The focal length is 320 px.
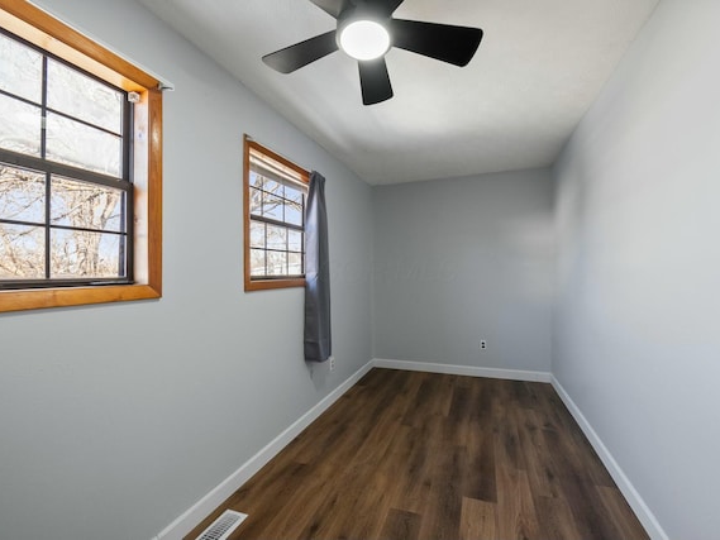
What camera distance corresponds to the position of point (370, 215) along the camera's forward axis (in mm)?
4166

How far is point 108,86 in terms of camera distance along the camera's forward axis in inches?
55.7

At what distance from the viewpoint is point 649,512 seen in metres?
1.42

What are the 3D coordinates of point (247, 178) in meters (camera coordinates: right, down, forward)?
(-0.70, -0.57, 2.04)

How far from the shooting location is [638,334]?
1.53 meters

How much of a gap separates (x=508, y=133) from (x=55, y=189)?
2.90 meters

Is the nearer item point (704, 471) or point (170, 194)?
point (704, 471)

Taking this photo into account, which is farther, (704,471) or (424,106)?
(424,106)

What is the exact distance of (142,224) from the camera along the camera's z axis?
1.45 m

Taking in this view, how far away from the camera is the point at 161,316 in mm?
1499

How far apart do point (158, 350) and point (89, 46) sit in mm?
1229

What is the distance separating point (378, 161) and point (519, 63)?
1.74 metres

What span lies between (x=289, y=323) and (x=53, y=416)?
4.50 feet

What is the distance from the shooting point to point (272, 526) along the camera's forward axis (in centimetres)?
160

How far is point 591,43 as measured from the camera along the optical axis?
1573 millimetres

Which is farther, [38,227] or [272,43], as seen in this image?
[272,43]

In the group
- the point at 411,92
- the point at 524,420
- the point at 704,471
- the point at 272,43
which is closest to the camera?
the point at 704,471

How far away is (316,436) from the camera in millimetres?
2462

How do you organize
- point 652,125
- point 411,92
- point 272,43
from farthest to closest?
point 411,92, point 272,43, point 652,125

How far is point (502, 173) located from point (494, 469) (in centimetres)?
306

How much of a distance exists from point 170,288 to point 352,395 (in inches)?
88.9

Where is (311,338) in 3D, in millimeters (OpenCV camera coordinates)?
(-374, 542, 2553)

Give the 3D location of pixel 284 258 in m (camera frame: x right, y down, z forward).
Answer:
(-0.60, -0.09, 2.57)
